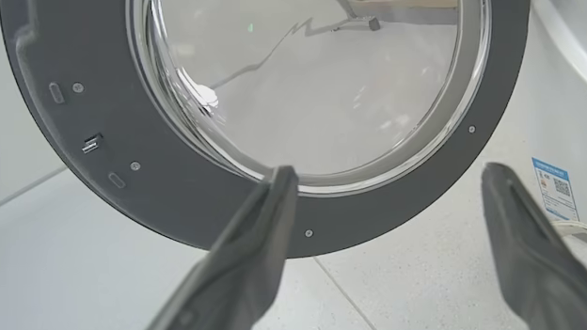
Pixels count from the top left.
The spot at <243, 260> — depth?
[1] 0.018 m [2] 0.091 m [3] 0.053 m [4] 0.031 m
2
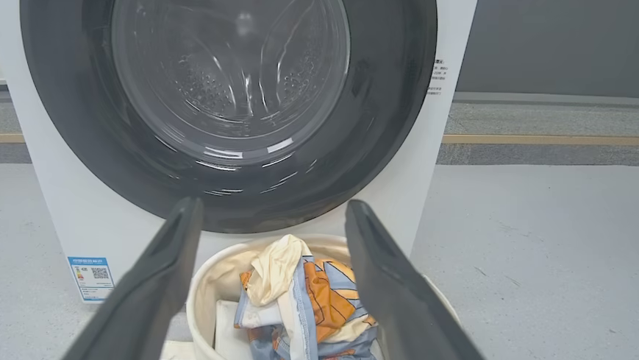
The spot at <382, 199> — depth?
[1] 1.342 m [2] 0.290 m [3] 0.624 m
3
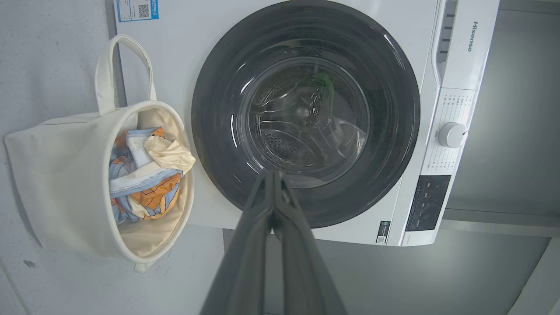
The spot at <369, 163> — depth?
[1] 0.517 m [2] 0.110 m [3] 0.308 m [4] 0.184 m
1
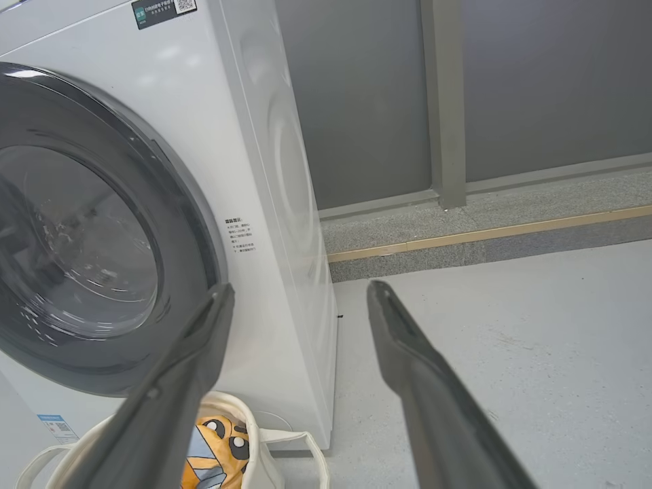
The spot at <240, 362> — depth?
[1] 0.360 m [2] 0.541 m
2
